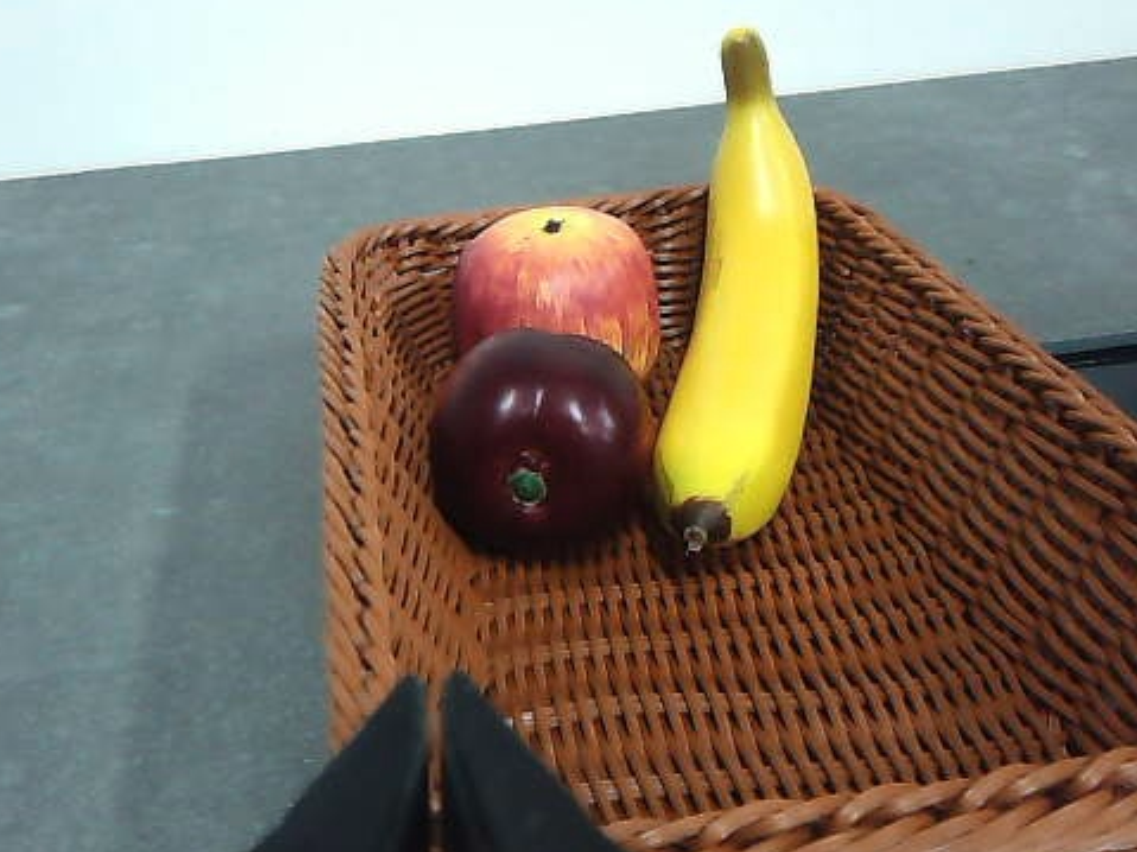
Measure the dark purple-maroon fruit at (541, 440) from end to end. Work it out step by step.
Real size ≈ 6.2 cm
Opposite edges: (430, 440), (651, 440)
Size in pixels = 651 - 430 = 221 px
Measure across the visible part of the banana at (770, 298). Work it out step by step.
Real size ≈ 3.6 cm
Opposite edges: (701, 287), (816, 306)
Size in pixels = √((816 - 701)² + (306 - 287)²) = 117 px
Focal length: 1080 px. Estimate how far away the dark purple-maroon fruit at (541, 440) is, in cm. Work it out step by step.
Distance from the camera = focal length · real size / size in pixels = 1080 · 6.2 / 221 = 30.3 cm
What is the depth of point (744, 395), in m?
0.308
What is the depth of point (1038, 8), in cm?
71.1
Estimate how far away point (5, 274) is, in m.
0.563
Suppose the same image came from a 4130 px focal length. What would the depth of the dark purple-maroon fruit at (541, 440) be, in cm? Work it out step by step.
Distance from the camera = focal length · real size / size in pixels = 4130 · 6.2 / 221 = 115.9 cm
